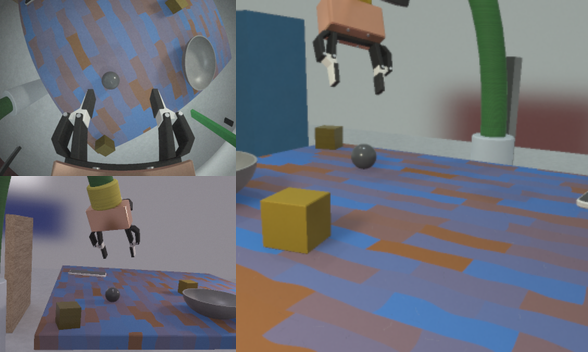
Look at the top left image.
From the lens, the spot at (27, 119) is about 97.7cm away.
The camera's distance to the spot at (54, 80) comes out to 22.6cm.
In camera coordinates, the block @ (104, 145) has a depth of 24.2cm.
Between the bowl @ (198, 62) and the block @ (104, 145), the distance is 38.1cm.
